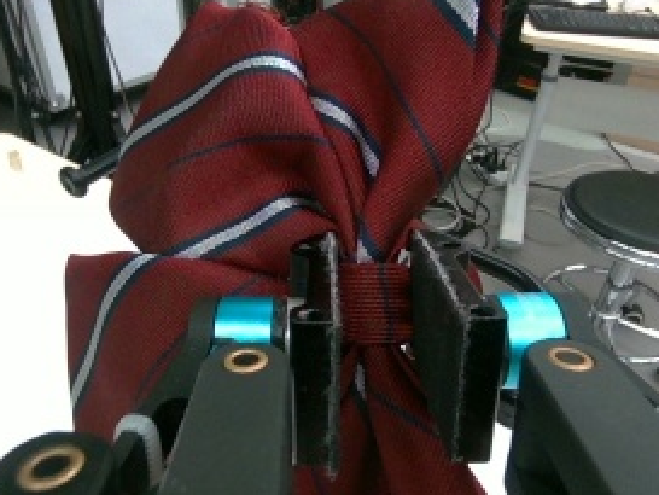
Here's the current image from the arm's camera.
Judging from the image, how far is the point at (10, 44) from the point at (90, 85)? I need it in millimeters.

223

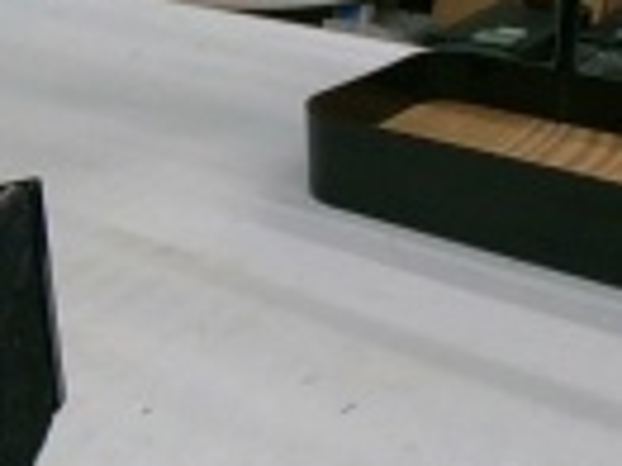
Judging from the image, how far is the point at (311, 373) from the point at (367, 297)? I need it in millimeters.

40

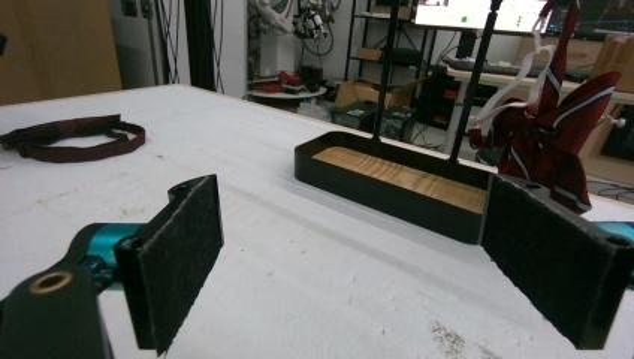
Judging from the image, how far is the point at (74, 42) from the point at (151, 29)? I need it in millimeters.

434

